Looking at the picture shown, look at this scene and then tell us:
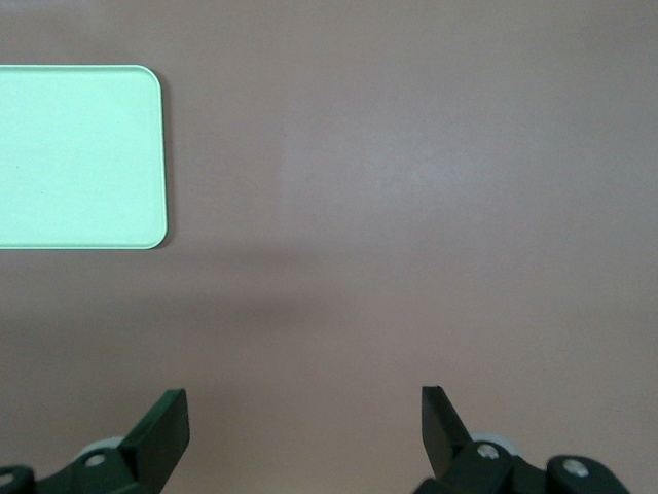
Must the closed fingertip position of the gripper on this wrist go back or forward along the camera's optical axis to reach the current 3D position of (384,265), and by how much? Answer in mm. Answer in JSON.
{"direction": "forward", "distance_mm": 437}

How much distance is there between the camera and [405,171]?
1.918ft

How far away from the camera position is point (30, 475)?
0.10 metres

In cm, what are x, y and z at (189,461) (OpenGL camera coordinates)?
(-23.1, -34.6, -64.2)

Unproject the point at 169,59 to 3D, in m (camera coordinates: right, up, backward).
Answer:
(-0.235, 0.274, -0.572)

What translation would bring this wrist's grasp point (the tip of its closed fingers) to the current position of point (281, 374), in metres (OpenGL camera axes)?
(-0.068, -0.137, -0.459)

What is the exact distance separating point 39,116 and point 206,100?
247mm

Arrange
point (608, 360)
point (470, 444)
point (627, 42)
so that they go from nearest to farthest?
point (470, 444)
point (627, 42)
point (608, 360)

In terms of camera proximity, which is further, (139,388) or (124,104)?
(139,388)

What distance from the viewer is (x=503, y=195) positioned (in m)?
0.59

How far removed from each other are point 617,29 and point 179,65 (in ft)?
2.05

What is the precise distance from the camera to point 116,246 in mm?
602

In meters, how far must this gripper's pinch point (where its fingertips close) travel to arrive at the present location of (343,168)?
0.46

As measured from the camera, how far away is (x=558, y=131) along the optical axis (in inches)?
22.59

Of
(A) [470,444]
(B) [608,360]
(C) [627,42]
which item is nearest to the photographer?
(A) [470,444]

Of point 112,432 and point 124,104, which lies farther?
point 112,432

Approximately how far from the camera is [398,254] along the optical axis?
59.9cm

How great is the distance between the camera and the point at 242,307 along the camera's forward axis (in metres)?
0.61

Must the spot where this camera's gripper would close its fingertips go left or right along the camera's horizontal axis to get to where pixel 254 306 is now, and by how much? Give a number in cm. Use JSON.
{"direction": "left", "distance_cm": 10.8}

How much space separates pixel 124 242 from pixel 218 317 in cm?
18.1

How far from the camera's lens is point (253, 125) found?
22.86 inches

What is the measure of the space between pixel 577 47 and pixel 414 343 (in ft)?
1.60

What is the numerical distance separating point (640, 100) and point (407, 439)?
614mm

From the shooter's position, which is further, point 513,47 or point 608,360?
point 608,360

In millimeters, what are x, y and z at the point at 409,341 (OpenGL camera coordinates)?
(121, -143, -614)

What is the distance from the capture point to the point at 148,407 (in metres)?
0.63

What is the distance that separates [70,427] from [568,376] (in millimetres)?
798
